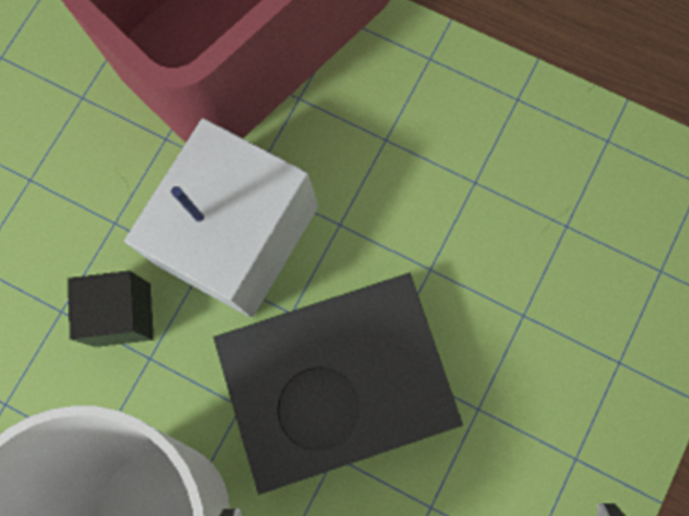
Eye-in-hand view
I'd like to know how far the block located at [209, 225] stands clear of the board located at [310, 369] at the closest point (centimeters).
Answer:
0.6
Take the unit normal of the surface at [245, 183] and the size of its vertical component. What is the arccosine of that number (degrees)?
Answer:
0
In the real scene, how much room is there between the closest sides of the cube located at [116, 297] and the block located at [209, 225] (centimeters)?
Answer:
0.9
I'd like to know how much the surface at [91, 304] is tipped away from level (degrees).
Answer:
0
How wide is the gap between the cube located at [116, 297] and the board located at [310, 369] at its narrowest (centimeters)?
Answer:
3.1
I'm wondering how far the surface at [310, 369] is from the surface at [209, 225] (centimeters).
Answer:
7.7
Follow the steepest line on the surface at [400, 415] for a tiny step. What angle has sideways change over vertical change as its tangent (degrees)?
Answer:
90
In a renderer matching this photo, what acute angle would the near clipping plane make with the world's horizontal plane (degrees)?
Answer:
15
